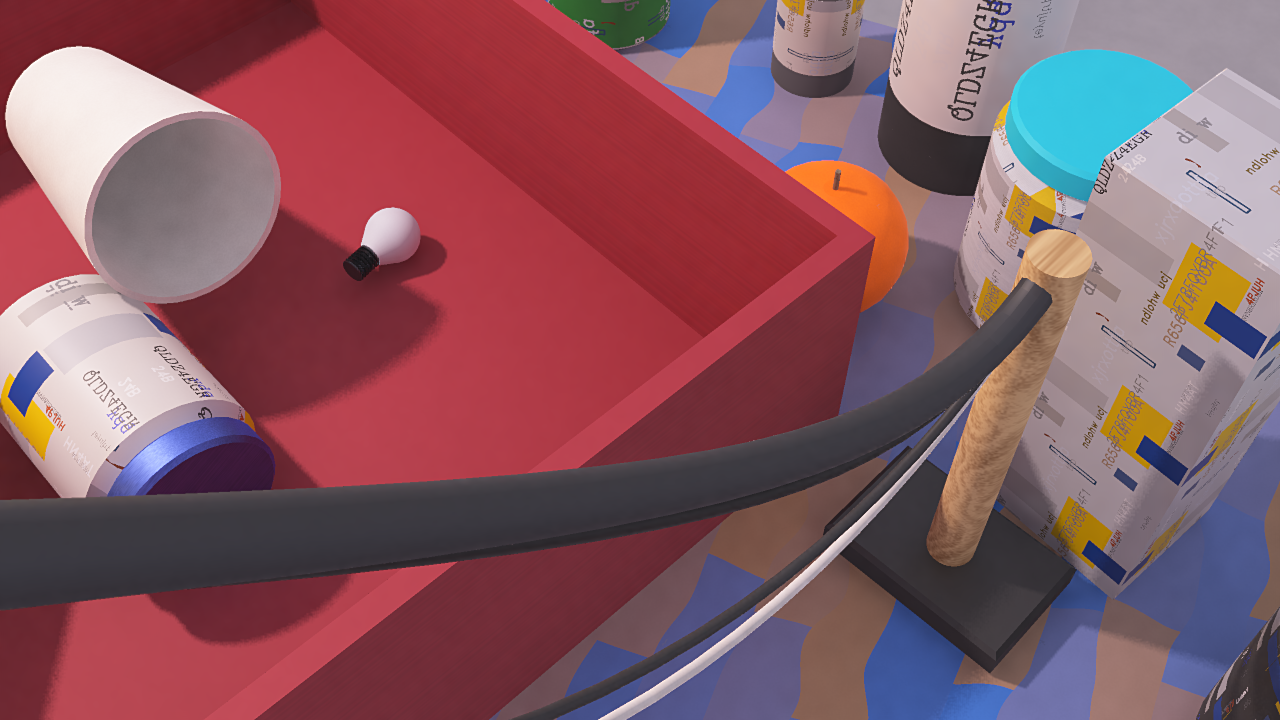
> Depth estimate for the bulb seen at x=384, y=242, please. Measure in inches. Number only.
24.5
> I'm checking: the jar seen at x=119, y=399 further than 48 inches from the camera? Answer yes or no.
No
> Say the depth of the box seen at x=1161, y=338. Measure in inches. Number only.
17.4
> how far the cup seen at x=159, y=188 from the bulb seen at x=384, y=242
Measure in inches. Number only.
4.0
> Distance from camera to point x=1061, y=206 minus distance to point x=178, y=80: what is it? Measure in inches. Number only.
-7.0
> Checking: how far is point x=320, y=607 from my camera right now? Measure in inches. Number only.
21.0
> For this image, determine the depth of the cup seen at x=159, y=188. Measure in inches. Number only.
24.0
